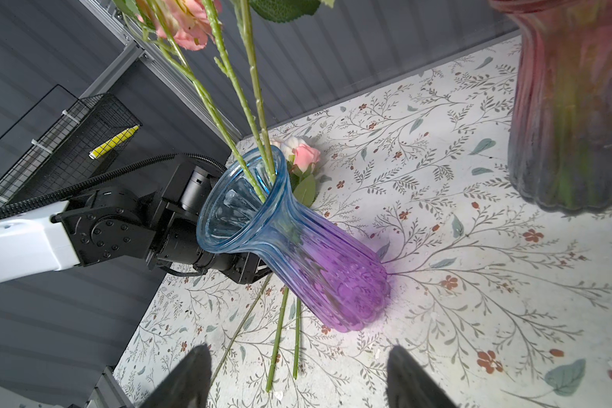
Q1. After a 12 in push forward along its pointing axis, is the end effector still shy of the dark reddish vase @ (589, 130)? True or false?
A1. False.

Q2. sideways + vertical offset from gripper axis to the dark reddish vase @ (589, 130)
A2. It's 21.6 cm right and 4.9 cm up in the gripper's frame.

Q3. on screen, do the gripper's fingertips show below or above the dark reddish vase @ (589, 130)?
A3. The gripper's fingertips appear below the dark reddish vase @ (589, 130) in the picture.

